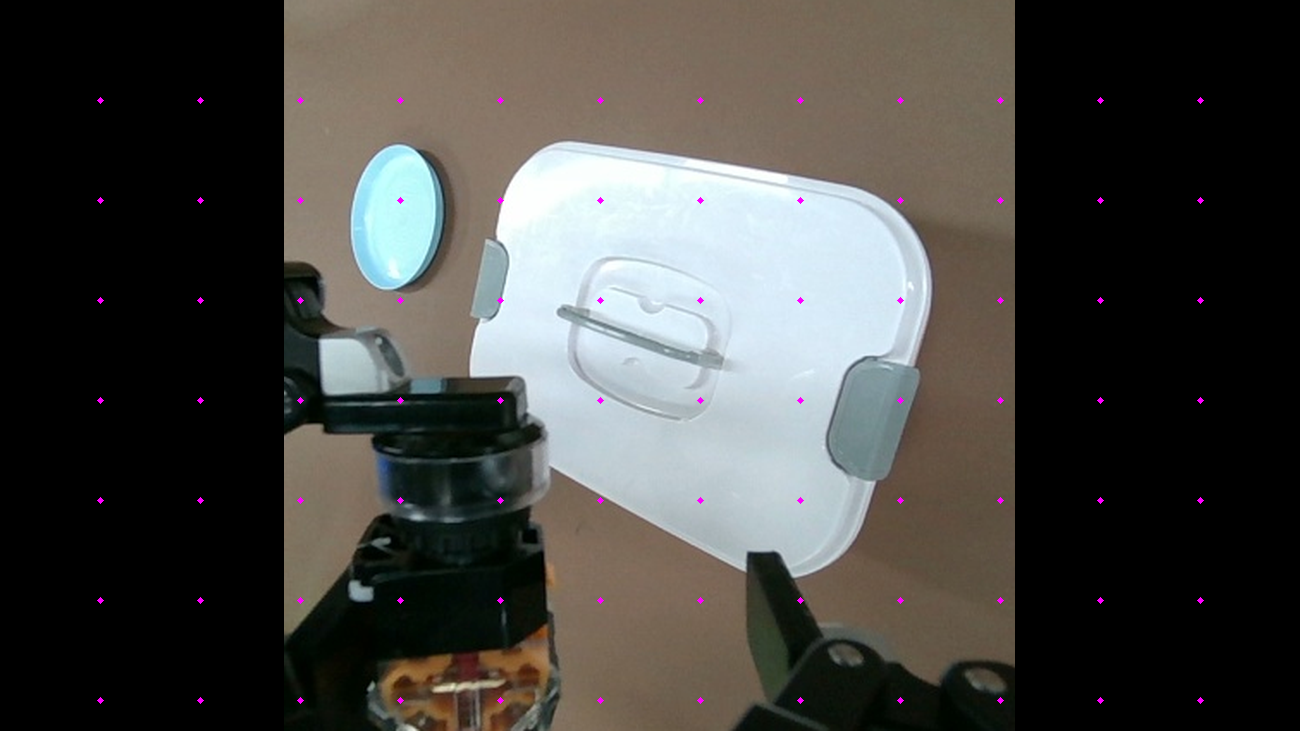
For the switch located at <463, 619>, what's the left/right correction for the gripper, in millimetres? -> 20 mm to the left.
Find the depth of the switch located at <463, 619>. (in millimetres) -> About 134 mm.
